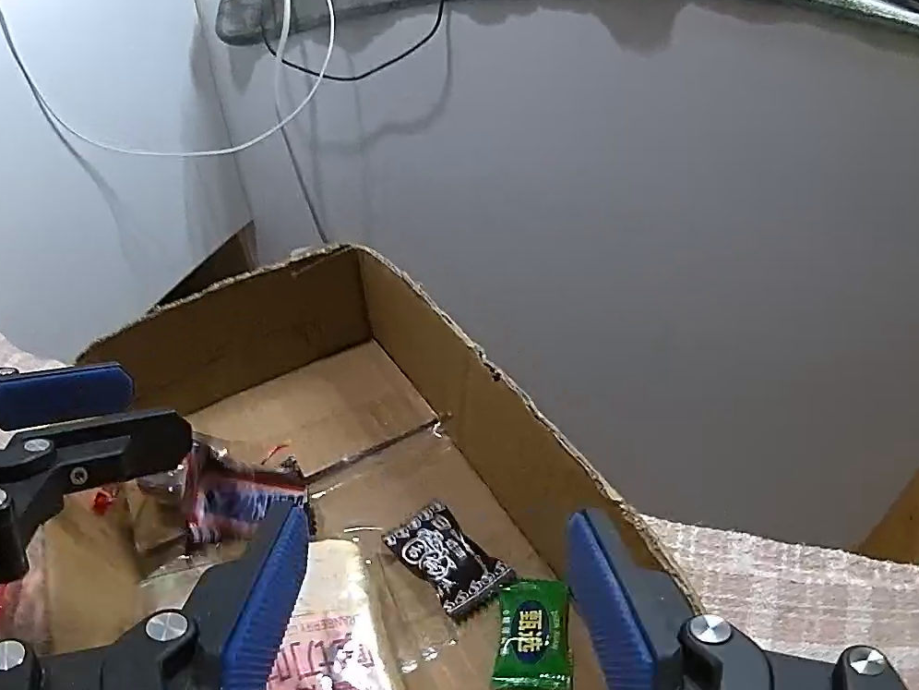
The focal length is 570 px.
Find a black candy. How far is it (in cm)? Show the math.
Pixel: (448, 555)
Edges: (424, 581), (470, 538)
Size in pixels = √((470 − 424)² + (581 − 538)²) = 63 px
Real size ≈ 2.4 cm
Depth = focal length × real size / size in pixels = 570 × 2.4 / 63 = 21.7 cm
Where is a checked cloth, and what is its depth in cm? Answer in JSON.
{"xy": [891, 620], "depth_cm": 15.8}
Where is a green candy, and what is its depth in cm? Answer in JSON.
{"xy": [533, 657], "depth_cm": 16.7}
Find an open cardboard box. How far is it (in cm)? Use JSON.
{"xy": [485, 398], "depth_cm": 21.3}
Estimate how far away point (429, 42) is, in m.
0.488
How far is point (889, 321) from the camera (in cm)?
45.4
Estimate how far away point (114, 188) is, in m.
0.522
